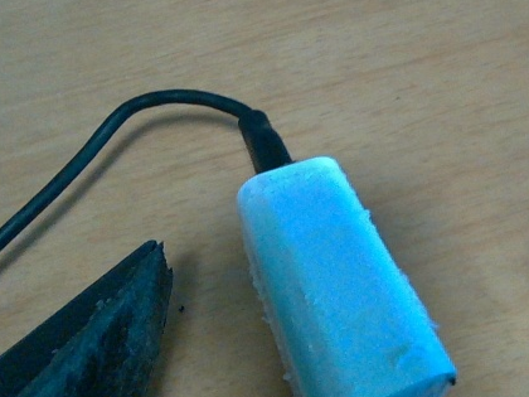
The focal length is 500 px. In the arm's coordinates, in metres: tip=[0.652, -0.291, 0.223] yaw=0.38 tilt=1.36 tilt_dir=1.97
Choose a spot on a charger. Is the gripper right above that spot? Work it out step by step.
Charger: pixel (344, 311)
Where the gripper would land: (362, 266)
Offset right in the picture ≈ -0.005 m
Offset up in the picture ≈ -0.014 m
Picture right, in the arm's axes = (cos(yaw), sin(yaw)) = (cos(0.38), sin(0.38)) = (0.929, 0.371)
Picture up, in the arm's axes = (-sin(yaw), cos(yaw)) = (-0.371, 0.929)
Move = offset right × picture right + offset up × picture up = -0.005 × (0.929, 0.371) + (-0.014) × (-0.371, 0.929) = (0.001, -0.015) m
Goal = tip + move = (0.652, -0.291) + (0.001, -0.015) = (0.653, -0.306) m
Distance to move = √(0.001² + (-0.015)²) = 0.015 m
Lined up (within 0.02 m)? 0.015 < 0.02, so yes
